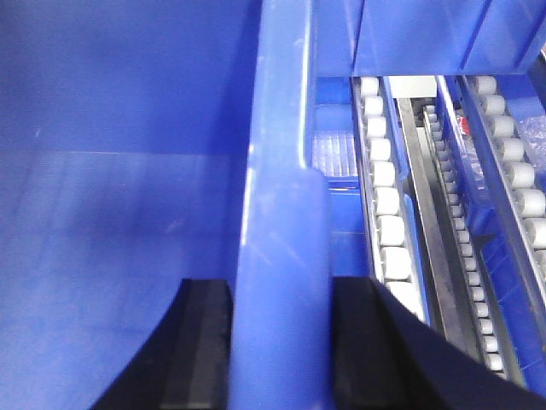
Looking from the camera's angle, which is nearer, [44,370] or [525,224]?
[44,370]

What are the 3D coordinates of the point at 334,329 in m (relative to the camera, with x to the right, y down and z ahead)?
(0.015, 0.032, 0.097)

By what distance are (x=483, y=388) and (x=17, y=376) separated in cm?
27.2

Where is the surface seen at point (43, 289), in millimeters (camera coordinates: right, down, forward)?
(-145, 64, 274)

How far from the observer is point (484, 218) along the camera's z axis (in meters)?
0.92

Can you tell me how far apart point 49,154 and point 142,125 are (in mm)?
83

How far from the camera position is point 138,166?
0.32 m

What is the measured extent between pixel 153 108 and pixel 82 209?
9.2 cm

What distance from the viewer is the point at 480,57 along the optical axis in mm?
499

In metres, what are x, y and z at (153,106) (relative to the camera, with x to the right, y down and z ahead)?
(-0.073, -0.053, 0.269)

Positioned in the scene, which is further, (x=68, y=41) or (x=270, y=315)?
(x=68, y=41)

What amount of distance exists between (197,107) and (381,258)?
0.24 metres

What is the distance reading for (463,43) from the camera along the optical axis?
495 millimetres

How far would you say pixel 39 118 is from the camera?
28.3 centimetres

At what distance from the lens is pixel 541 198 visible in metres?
0.44

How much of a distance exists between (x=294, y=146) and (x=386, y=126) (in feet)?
1.38

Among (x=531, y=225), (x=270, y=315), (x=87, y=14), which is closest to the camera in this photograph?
(x=270, y=315)

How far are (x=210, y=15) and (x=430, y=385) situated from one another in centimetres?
19.6

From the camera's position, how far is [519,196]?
450 mm

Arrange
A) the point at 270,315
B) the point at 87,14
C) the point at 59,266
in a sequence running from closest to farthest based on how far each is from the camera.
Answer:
the point at 270,315 < the point at 87,14 < the point at 59,266

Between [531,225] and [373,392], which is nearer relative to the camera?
[373,392]

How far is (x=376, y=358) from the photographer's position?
0.08 m

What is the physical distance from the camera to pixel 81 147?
12.29 inches
